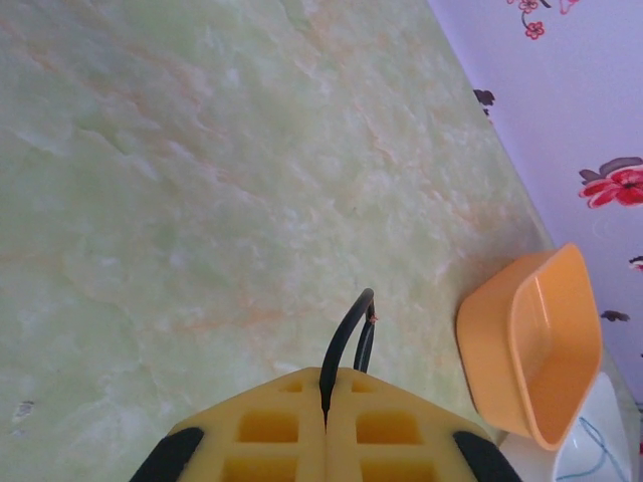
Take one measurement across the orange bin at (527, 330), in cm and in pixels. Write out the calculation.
Actual span ≈ 18.5 cm
Edge pixels: (511, 264), (558, 446)
Span in pixels = √((558 − 511)² + (446 − 264)²) = 188 px
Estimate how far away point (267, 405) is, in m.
0.072
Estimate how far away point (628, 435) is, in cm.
73.9
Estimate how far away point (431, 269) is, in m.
0.391
